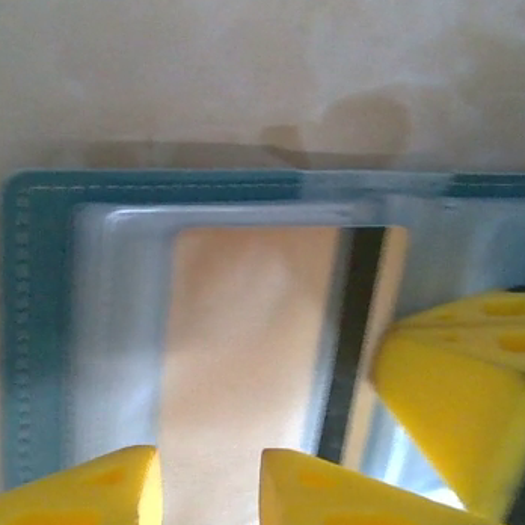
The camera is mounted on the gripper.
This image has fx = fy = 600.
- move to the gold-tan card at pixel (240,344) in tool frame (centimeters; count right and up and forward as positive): 1, 0, 3
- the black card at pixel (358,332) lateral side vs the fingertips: right
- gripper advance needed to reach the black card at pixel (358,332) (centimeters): 4
